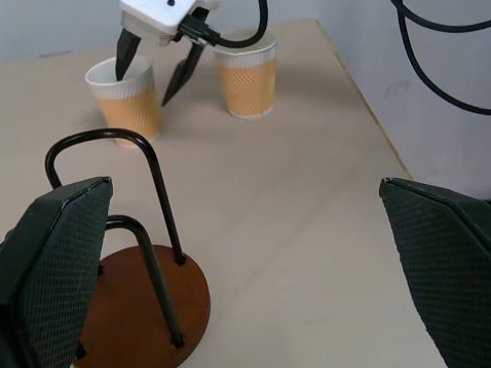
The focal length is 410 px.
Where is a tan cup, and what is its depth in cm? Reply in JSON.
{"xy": [126, 101], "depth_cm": 41.6}
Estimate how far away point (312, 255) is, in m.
0.296
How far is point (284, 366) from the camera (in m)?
0.239
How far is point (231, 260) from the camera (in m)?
0.304
